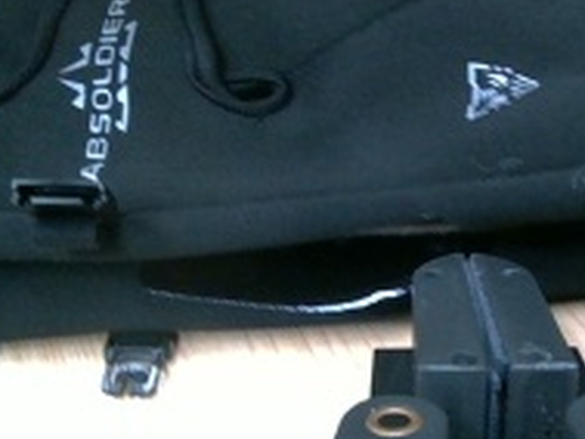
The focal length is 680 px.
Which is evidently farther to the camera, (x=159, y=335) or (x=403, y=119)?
(x=159, y=335)

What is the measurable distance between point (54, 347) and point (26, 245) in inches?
1.07

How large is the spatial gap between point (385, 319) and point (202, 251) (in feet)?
0.116

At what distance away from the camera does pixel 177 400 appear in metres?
0.133

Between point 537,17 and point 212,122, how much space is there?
67 millimetres

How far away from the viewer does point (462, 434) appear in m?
0.061

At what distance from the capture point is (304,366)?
126 millimetres

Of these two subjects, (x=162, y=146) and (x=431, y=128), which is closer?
(x=431, y=128)

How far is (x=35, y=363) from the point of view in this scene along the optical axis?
0.147 m

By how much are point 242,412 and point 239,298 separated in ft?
0.070

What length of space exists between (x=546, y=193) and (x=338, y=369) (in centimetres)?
4.8

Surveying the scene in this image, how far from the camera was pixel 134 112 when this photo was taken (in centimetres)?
13.9

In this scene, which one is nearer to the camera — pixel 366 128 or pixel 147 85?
pixel 366 128

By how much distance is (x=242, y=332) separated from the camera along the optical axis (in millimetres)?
136

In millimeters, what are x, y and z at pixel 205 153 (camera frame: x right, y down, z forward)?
(-15, -12, 132)

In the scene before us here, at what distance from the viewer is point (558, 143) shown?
0.107 meters

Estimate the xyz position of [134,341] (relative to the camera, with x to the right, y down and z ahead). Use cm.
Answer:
(-3.1, 2.5, 14.1)

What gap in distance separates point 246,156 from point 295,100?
1.4 cm

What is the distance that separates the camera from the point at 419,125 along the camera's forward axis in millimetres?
116

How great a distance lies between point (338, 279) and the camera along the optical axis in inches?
4.70

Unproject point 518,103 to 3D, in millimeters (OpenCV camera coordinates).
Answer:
(40, -21, 116)
